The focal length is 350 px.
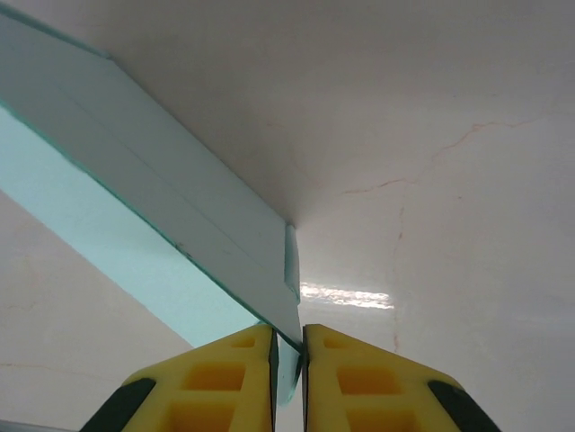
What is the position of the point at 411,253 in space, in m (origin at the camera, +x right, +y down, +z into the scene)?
(0.080, 0.023, 0.223)

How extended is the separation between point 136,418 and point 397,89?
19.9cm

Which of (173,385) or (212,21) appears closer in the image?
(173,385)

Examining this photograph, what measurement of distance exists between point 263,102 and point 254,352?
164 millimetres

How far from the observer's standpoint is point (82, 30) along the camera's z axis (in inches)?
8.10

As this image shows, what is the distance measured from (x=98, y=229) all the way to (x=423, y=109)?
17.7 centimetres

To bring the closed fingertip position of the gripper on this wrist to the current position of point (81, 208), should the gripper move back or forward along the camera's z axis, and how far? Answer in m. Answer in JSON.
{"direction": "forward", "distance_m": 0.022}

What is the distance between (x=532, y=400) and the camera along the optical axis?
241 mm

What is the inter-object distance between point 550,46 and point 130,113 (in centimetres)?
22.2

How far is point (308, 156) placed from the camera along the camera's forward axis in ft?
0.70

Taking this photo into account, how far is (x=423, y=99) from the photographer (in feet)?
0.66

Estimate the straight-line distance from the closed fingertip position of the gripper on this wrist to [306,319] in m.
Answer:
0.15

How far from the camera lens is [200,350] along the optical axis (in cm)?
7.5

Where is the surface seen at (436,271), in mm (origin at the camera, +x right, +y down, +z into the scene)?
(96, 35, 224)

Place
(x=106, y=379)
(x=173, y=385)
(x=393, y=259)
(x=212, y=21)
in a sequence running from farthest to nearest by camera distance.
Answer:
1. (x=106, y=379)
2. (x=393, y=259)
3. (x=212, y=21)
4. (x=173, y=385)

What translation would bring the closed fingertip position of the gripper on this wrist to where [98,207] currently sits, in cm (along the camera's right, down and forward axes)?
(-6.3, -3.6, 2.1)

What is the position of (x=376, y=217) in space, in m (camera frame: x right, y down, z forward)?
(0.056, 0.001, 0.219)

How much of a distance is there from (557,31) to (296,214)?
0.17 m

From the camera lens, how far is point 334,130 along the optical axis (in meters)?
0.21

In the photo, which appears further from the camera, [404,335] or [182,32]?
[404,335]

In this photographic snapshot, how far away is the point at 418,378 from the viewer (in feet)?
0.21

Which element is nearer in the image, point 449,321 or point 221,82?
point 221,82

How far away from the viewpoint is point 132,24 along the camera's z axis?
0.20 meters

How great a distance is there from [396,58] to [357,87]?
0.087 ft

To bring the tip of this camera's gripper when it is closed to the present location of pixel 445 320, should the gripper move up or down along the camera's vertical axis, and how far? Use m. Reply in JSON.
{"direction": "down", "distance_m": 0.035}

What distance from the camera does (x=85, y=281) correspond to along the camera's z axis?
0.806ft

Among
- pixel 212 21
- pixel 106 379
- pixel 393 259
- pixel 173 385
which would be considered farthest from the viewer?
pixel 106 379
